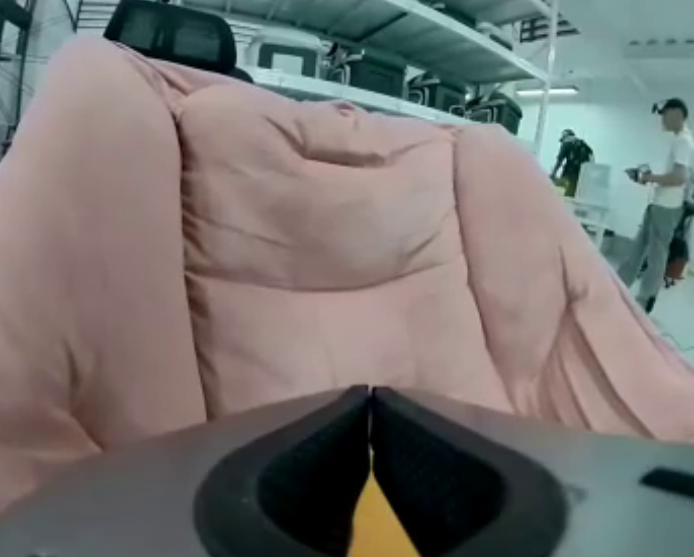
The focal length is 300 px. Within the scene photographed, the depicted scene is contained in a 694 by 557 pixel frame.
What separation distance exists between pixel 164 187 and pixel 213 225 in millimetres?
54

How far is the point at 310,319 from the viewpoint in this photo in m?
0.32

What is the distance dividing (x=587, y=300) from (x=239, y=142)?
446 millimetres

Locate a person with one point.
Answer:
[664,197]

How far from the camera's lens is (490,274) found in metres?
0.39

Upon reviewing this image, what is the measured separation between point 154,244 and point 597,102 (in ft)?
20.68

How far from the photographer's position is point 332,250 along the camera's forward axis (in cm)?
31.6

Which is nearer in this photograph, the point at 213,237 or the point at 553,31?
the point at 213,237

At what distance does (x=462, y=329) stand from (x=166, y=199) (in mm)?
351

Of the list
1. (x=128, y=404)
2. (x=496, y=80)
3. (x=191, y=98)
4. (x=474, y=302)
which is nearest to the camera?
(x=128, y=404)

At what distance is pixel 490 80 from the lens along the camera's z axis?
1629 millimetres

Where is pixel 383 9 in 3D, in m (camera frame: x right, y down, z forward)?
(0.140, -1.128, 0.992)

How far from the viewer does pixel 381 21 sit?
1.13 meters

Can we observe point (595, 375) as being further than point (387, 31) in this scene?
No

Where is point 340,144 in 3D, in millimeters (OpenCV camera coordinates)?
(-8, -143, 308)

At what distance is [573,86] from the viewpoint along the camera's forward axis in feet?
12.76

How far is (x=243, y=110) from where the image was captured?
266 mm

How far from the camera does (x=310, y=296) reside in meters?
0.33
